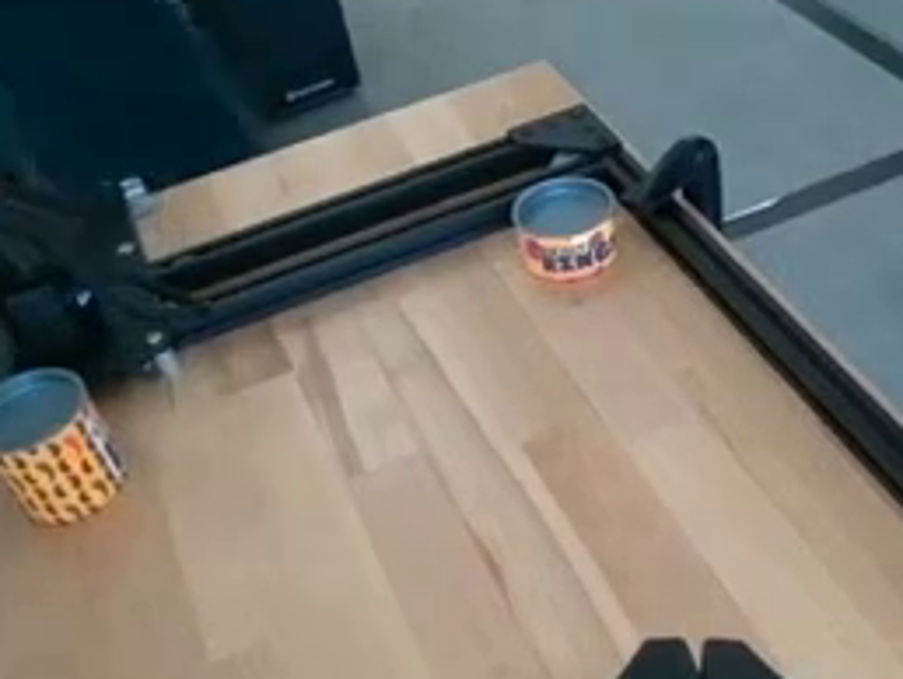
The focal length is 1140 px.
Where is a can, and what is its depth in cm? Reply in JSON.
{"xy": [33, 418], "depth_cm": 60.1}
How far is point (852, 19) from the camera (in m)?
2.651
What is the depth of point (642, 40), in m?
2.708
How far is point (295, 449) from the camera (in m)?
0.642
